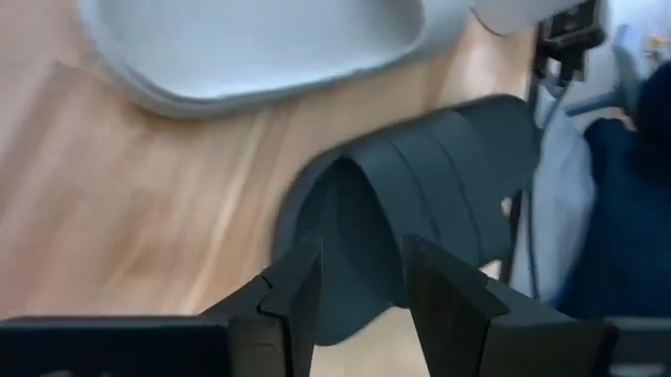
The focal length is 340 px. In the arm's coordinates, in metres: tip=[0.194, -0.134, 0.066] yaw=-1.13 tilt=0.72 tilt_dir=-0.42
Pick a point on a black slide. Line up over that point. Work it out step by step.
Black slide: pixel (417, 179)
Going straight down, the gripper lands at: (264, 241)
Offset right in the image ≈ 0.059 m
Offset up in the image ≈ 0.032 m
Image right, in the arm's axes = (cos(yaw), sin(yaw)) = (cos(-1.13), sin(-1.13)) = (0.427, -0.904)
Image up, in the arm's axes = (-sin(yaw), cos(yaw)) = (0.904, 0.427)
Move = offset right × image right + offset up × image up = 0.059 × (0.427, -0.904) + 0.032 × (0.904, 0.427) = (0.054, -0.040) m
Target = tip + move = (0.194, -0.134) + (0.054, -0.040) = (0.248, -0.174) m
Distance to move = √(0.054² + (-0.040)²) = 0.067 m
Lined up before the move (within 0.02 m)? 0.067 ≥ 0.02, so no
